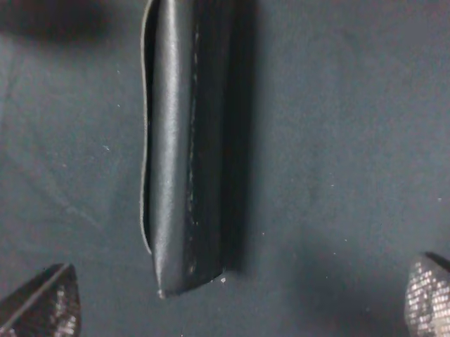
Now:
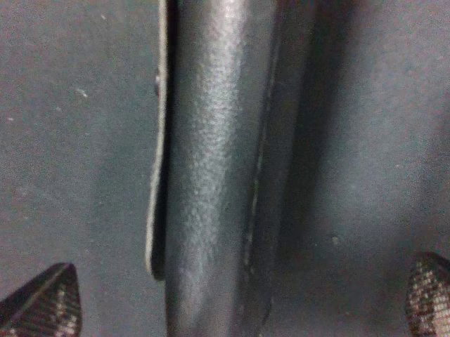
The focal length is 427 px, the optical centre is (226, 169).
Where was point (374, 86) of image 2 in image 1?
[274, 135]
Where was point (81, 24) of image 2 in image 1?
[105, 111]
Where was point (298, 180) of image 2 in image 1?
[237, 196]
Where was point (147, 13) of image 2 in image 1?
[142, 103]
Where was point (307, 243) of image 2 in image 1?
[248, 239]
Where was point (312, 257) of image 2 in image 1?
[252, 248]
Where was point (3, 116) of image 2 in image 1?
[57, 166]
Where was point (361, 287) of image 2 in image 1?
[288, 269]
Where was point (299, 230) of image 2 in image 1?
[242, 230]
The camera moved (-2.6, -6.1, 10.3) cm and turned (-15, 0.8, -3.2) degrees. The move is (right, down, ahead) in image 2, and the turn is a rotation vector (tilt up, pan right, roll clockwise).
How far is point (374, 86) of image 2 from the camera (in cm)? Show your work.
Match in image 1: (274, 135)
Lens distortion: small
Without the rotation = (274, 135) rotated by (15, -0.8, 3.2) degrees = (276, 20)
Disparity in x = 276 − 374 = -98 px
Pixels from centre = 276 − 226 = 50 px
Depth = (focal length × move right − pixels from centre × move ahead) ÷ disparity = (427 × (-2.6) − 50 × 10.3) ÷ (-98) = (-1110.2 − 515) ÷ (-98) = -1625.2 ÷ (-98) = 16.6 cm
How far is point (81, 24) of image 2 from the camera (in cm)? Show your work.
Match in image 1: (105, 111)
Lens distortion: small
Without the rotation = (105, 111) rotated by (15, -0.8, 3.2) degrees = (96, -18)
Disparity in y = -18 − 24 = -42 px
Pixels from centre = -18 − 169 = -187 px
Depth = (focal length × move down − pixels from centre × move ahead) ÷ disparity = (427 × (-6.1) − (-187) × 10.3) ÷ (-42) = (-2604.7 − (-1926.1)) ÷ (-42) = -678.6 ÷ (-42) = 16.2 cm
